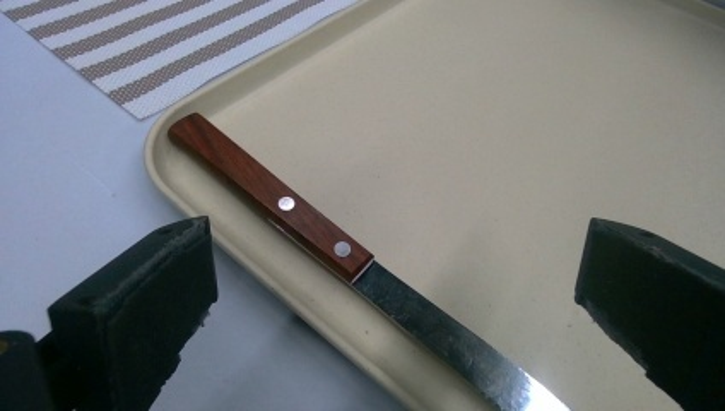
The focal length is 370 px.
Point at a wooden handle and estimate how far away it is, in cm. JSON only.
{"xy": [315, 233], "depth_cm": 13.3}
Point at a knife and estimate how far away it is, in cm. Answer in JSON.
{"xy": [501, 381], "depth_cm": 11.8}
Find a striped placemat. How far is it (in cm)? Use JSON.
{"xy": [149, 47], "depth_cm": 19.6}
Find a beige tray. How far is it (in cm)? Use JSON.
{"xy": [472, 124], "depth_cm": 19.2}
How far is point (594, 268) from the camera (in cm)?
8.1
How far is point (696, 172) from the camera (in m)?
0.197
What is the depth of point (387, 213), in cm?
15.5
